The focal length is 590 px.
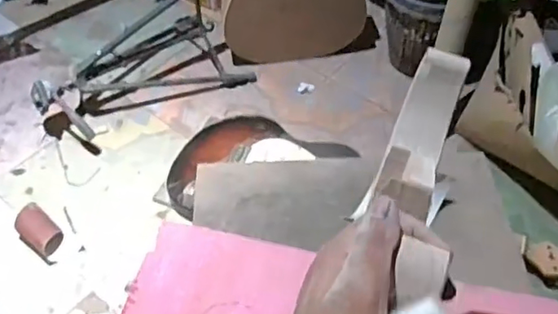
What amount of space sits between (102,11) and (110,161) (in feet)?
1.864

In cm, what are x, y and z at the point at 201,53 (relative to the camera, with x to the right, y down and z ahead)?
(-21.5, -28.9, 160.4)

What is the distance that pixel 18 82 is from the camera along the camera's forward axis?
1.575 m

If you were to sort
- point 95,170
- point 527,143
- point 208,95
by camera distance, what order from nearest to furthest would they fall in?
point 527,143, point 95,170, point 208,95

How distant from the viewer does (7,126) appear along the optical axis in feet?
4.881

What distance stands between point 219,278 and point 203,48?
93.5cm

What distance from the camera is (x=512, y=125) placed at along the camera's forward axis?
1237 millimetres

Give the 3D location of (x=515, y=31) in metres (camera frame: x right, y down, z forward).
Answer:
(0.535, -0.286, 1.300)

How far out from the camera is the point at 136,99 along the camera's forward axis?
1.564 meters

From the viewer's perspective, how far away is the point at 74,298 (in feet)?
4.003

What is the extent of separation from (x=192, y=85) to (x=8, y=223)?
0.557m

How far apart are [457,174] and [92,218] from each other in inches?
31.93

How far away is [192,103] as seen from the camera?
60.51 inches

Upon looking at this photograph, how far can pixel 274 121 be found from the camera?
4.844 ft

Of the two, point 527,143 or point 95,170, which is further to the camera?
point 95,170

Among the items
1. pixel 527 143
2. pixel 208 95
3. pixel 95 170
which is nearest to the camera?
pixel 527 143

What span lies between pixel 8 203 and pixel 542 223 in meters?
1.182

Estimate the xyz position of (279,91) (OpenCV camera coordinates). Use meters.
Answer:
(0.001, -0.176, 1.546)

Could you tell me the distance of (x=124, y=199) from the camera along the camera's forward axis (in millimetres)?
1348

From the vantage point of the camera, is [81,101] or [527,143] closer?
[527,143]

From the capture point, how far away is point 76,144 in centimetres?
144.4

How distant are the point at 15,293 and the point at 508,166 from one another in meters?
1.078
